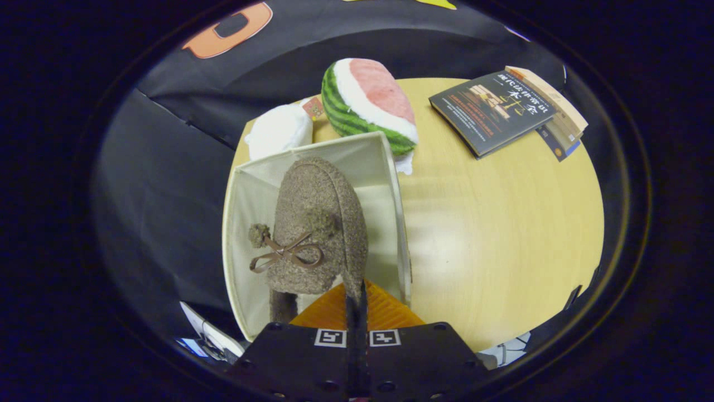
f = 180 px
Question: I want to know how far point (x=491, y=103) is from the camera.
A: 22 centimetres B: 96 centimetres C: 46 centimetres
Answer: A: 22 centimetres

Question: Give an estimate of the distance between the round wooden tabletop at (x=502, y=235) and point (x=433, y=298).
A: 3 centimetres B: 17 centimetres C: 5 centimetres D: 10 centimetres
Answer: B: 17 centimetres

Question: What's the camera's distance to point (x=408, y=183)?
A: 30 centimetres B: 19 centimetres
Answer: A: 30 centimetres

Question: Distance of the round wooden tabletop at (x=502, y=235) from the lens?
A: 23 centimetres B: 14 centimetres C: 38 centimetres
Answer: A: 23 centimetres

